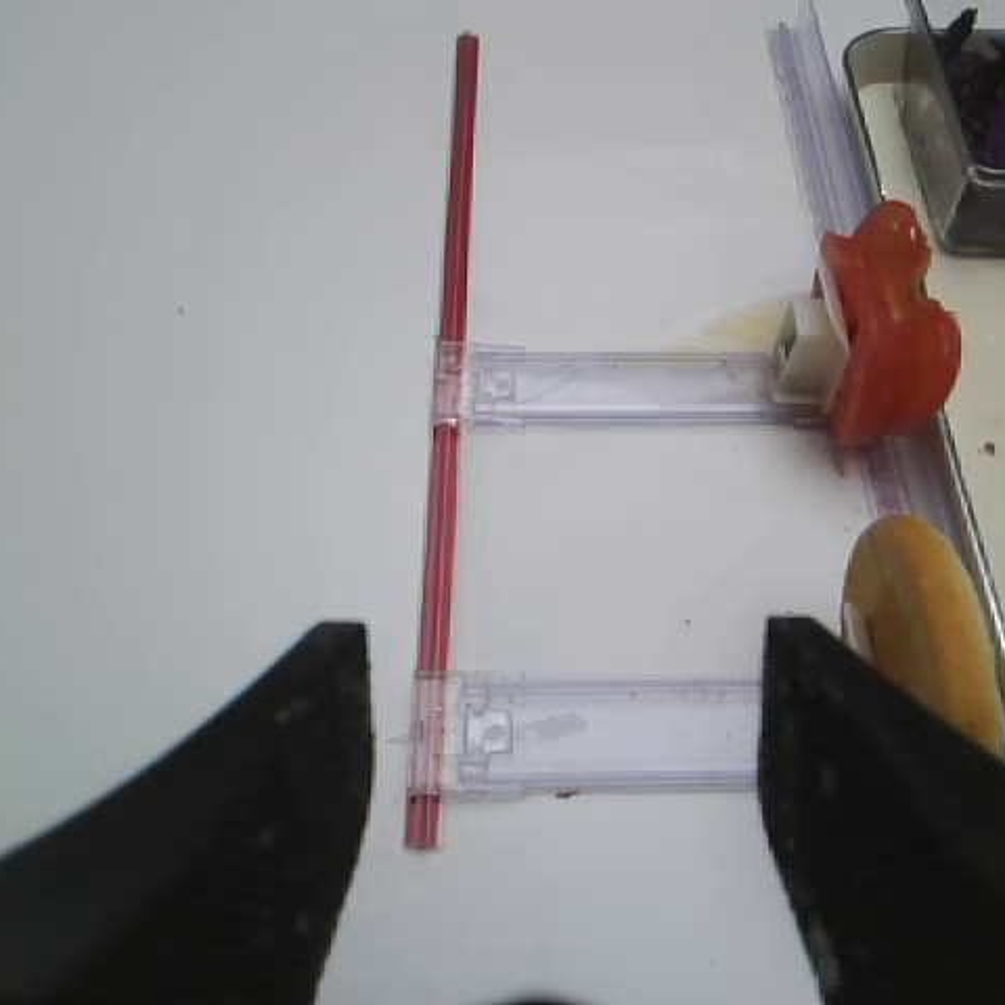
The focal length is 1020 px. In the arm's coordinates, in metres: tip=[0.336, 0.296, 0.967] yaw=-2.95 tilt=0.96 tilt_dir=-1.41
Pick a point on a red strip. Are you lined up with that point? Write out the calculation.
Red strip: at (444, 470)
Where the gripper would land if lowered vertically: (526, 957)
Error right in the picture ≈ -0.032 m
Error up in the picture ≈ 0.165 m
Picture right, in the arm's axes = (cos(yaw), sin(yaw)) = (cos(-2.95), sin(-2.95)) = (-0.982, -0.190)
Picture up, in the arm's axes = (-sin(yaw), cos(yaw)) = (0.190, -0.982)
Move = error right × picture right + error up × picture up = -0.032 × (-0.982, -0.190) + 0.165 × (0.190, -0.982) = (0.063, -0.156) m
Target = tip + move = (0.336, 0.296) + (0.063, -0.156) = (0.399, 0.140) m
Length of the move = √(0.063² + (-0.156)²) = 0.168 m
Lined up (within 0.02 m)? 0.168 ≥ 0.02, so no
